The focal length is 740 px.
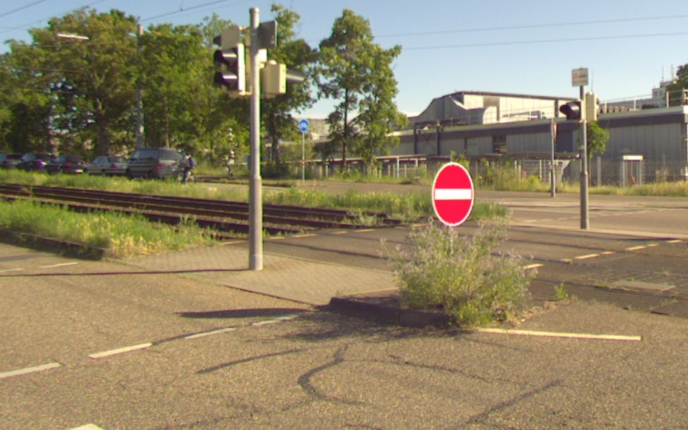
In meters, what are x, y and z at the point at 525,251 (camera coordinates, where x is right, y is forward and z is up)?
(2.75, 11.00, -0.54)

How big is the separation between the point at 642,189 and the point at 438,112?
145ft

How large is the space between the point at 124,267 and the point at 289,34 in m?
37.2

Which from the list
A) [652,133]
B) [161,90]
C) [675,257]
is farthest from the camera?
[161,90]

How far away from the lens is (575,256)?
10.3m

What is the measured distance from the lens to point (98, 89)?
63.5 metres

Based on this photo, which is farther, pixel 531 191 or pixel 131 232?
pixel 531 191

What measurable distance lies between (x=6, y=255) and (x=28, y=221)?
1.89 m

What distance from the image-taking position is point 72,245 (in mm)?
12092

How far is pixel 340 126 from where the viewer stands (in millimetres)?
45563

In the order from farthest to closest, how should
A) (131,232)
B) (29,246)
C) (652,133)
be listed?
(652,133)
(29,246)
(131,232)

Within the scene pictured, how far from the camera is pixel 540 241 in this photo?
1222 centimetres

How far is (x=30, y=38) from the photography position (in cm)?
7123

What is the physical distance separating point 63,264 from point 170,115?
1849 inches

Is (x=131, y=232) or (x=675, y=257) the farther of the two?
(x=131, y=232)

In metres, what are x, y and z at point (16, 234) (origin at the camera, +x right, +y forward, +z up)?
(-5.58, 14.01, -0.27)

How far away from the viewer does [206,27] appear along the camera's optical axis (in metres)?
60.0

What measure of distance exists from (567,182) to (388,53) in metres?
14.6

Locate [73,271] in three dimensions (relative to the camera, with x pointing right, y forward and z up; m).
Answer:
(-3.42, 10.34, -0.68)

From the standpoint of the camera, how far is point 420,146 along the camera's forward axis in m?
74.0

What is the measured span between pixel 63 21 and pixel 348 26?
29097 millimetres

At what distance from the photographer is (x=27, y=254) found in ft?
41.0

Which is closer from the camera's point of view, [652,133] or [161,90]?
[652,133]
